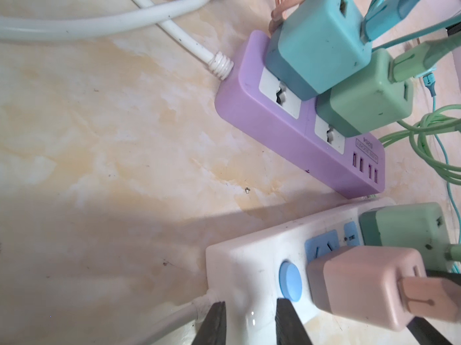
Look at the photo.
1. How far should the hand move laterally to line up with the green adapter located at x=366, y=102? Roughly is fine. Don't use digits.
right seven centimetres
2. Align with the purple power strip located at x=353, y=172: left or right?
right
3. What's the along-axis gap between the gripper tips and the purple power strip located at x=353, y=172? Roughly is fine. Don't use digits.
ten centimetres
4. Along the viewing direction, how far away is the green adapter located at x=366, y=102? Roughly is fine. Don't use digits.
thirteen centimetres
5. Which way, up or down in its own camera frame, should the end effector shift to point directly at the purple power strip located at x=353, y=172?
up
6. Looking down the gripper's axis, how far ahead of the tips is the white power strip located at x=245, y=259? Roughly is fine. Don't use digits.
two centimetres
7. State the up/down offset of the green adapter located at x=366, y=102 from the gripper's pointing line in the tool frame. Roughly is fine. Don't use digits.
up seven centimetres
